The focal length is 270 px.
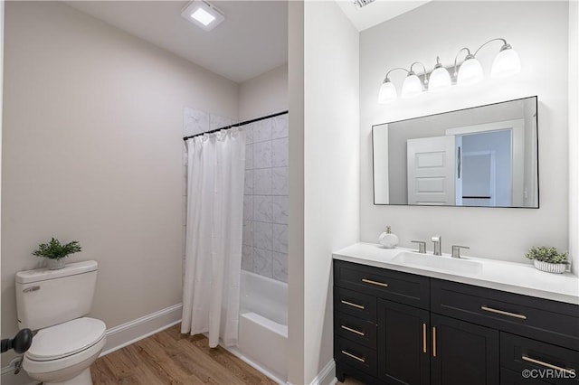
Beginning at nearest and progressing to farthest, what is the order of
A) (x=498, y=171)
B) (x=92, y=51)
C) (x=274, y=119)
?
(x=498, y=171)
(x=92, y=51)
(x=274, y=119)

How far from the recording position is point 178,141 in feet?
9.08

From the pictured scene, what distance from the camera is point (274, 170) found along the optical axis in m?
2.98

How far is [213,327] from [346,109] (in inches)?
83.1

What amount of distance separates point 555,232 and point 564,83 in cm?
90

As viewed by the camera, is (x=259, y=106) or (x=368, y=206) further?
(x=259, y=106)

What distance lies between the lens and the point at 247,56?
2846 millimetres

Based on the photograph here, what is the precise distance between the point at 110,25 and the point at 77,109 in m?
0.82

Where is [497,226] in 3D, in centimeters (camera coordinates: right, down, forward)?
(140, 23, 181)

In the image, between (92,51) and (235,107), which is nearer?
(92,51)

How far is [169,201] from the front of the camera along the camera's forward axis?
270cm

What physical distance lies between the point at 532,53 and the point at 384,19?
3.57 ft

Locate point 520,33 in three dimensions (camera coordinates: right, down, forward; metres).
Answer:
(1.50, -1.03, 1.74)

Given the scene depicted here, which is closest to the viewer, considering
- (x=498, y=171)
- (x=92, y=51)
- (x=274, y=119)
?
(x=498, y=171)

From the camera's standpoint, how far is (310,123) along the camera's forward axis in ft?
5.70

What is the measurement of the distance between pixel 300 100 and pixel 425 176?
115 cm

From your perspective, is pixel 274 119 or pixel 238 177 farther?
pixel 274 119

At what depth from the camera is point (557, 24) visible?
164 centimetres

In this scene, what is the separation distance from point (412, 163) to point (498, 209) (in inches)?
25.5

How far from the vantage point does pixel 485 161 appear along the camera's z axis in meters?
1.83

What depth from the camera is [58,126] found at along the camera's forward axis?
6.62 feet

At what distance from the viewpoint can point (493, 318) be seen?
1.39 metres

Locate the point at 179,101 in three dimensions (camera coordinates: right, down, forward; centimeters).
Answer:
(-114, -94, 279)
